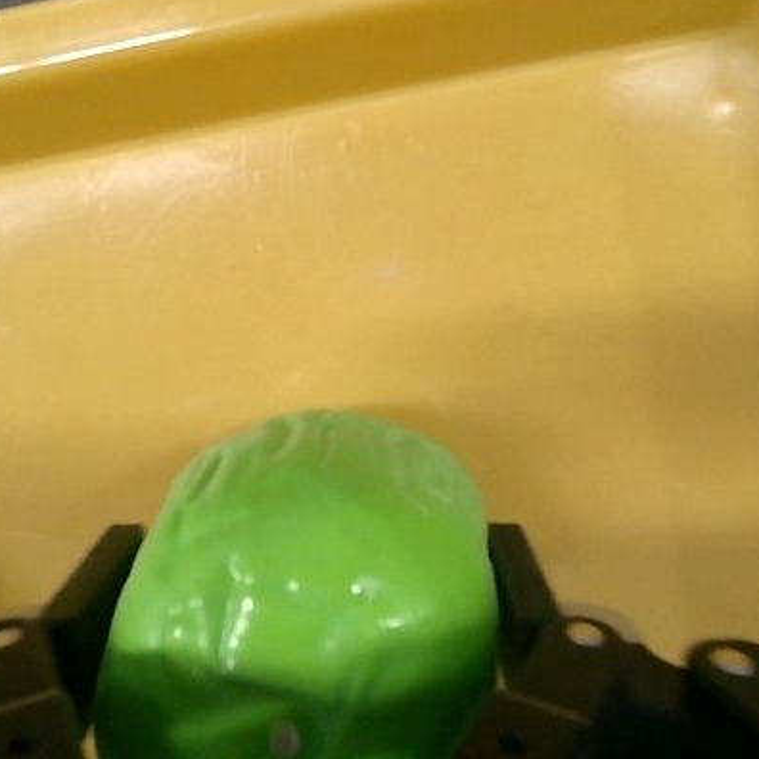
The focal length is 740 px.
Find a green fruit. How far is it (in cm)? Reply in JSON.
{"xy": [307, 614], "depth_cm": 10.6}
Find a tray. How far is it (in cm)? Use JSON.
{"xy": [566, 184], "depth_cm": 17.2}
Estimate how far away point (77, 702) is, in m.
0.12
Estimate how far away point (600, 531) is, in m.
0.18
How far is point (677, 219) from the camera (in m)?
0.17
